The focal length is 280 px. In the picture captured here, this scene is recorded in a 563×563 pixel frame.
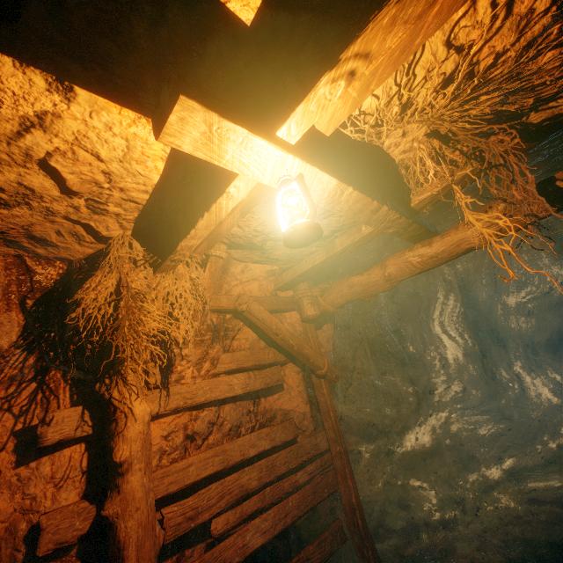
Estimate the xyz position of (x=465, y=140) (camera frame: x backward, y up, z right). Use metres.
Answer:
(-2.24, 1.12, 1.47)

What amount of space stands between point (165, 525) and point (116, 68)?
3417 mm

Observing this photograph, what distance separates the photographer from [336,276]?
5.30 metres

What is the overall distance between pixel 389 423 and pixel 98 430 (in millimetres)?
5473

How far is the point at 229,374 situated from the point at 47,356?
186 cm

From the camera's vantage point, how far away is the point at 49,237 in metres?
2.45

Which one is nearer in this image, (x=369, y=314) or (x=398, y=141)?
(x=398, y=141)

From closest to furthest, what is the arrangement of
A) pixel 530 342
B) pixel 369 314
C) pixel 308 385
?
1. pixel 308 385
2. pixel 369 314
3. pixel 530 342

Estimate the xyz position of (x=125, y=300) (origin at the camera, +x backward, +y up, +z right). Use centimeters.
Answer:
(-230, -15, -128)

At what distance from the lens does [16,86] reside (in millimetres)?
1435

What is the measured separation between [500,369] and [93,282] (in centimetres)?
1485

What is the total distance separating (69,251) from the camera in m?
2.62

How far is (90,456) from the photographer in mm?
2406

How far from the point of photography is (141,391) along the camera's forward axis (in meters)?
2.52

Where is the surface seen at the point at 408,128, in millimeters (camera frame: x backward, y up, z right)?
(-2285, 1239, 1032)

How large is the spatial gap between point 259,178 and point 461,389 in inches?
429

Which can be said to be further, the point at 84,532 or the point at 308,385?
the point at 308,385

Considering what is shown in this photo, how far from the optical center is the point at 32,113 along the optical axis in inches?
61.9

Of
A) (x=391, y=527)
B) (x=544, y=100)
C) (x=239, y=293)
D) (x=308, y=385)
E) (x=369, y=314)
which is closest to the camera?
(x=544, y=100)

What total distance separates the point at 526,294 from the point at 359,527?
47.3 feet

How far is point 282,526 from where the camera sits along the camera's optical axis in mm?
3150

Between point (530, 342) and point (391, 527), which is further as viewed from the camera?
point (530, 342)

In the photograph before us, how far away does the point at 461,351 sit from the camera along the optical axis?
10.3m
